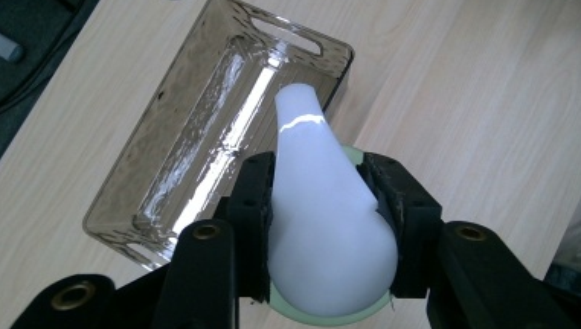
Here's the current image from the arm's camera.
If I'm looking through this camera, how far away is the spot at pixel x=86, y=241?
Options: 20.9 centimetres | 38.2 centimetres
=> 38.2 centimetres
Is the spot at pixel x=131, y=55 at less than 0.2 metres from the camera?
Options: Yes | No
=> No
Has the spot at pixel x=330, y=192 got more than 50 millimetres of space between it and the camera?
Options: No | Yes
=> Yes
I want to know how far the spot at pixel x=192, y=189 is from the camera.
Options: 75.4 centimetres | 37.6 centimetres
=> 37.6 centimetres
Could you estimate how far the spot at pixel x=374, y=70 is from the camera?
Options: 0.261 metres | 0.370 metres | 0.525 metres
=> 0.370 metres
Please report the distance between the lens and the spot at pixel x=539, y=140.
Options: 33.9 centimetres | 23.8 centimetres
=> 33.9 centimetres
